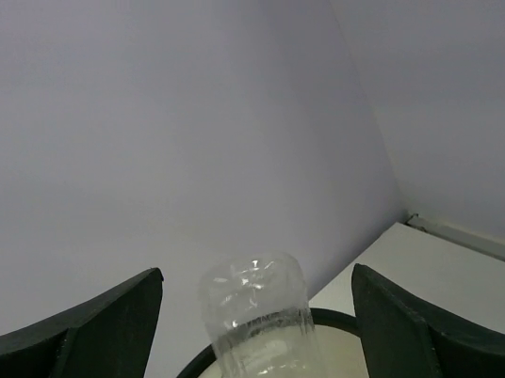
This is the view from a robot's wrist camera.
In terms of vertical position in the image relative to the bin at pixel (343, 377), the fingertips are further up.
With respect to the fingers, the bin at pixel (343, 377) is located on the right.
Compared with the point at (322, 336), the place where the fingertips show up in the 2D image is higher.
